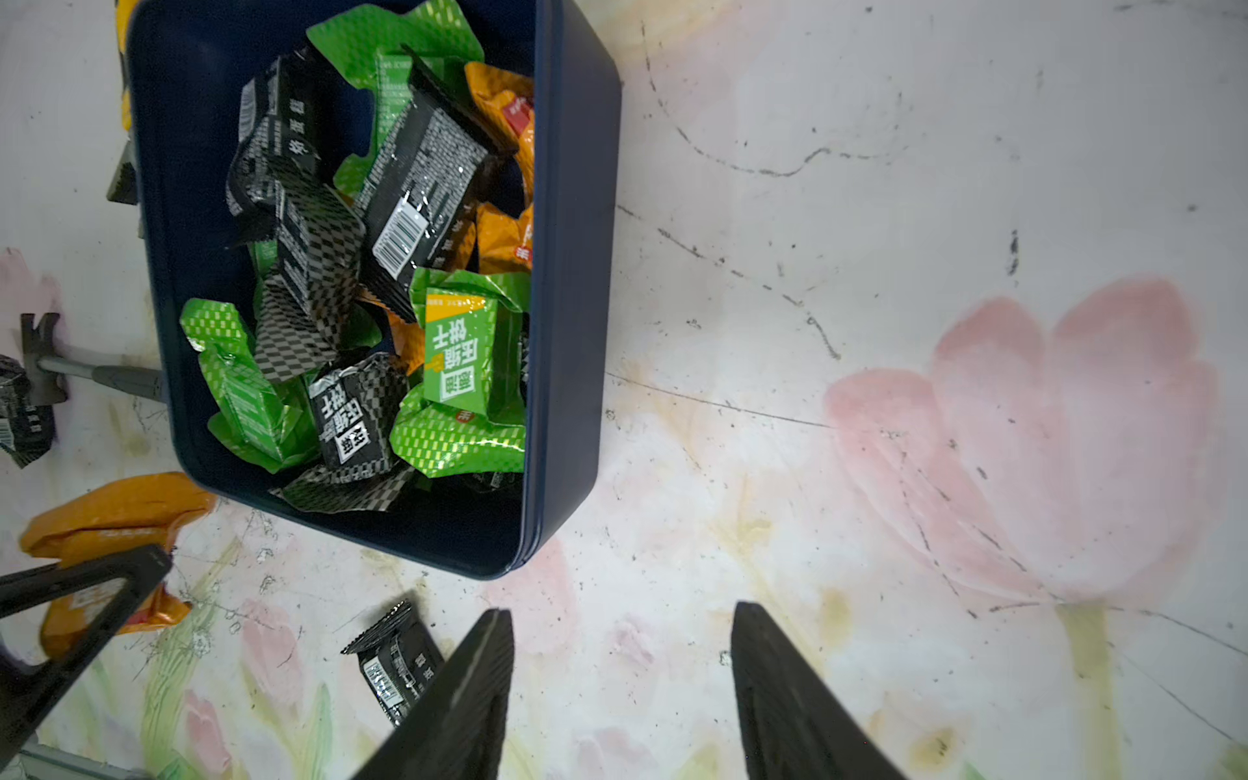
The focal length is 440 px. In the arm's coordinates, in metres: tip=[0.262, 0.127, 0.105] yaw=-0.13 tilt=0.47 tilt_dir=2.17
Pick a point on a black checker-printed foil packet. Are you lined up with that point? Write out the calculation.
Black checker-printed foil packet: pixel (396, 651)
Spot straight below the gripper: (692, 487)
Error right in the picture: about -0.154 m
Error up in the picture: about -0.099 m
Picture right, in the arm's axes = (cos(yaw), sin(yaw)) = (cos(-0.13), sin(-0.13)) = (0.992, -0.130)
Picture up, in the arm's axes = (-sin(yaw), cos(yaw)) = (0.130, 0.992)
Move = error right * picture right + error up * picture up = -0.154 * (0.992, -0.130) + (-0.099) * (0.130, 0.992) = (-0.166, -0.078) m
Goal = tip + move = (0.262, 0.127) + (-0.166, -0.078) = (0.096, 0.049) m
Distance to move = sqrt((-0.166)^2 + (-0.078)^2) = 0.183 m
Lined up (within 0.02 m)? 0.183 >= 0.02, so no
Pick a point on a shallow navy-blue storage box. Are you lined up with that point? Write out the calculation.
Shallow navy-blue storage box: pixel (201, 44)
Spot straight below the gripper: (692, 487)
Error right in the picture: about -0.203 m
Error up in the picture: about 0.171 m
Picture right, in the arm's axes = (cos(yaw), sin(yaw)) = (cos(-0.13), sin(-0.13)) = (0.992, -0.130)
Picture up, in the arm's axes = (-sin(yaw), cos(yaw)) = (0.130, 0.992)
Move = error right * picture right + error up * picture up = -0.203 * (0.992, -0.130) + 0.171 * (0.130, 0.992) = (-0.179, 0.196) m
Goal = tip + move = (0.262, 0.127) + (-0.179, 0.196) = (0.083, 0.323) m
Distance to move = sqrt((-0.179)^2 + 0.196^2) = 0.265 m
Lined up (within 0.02 m)? 0.265 >= 0.02, so no
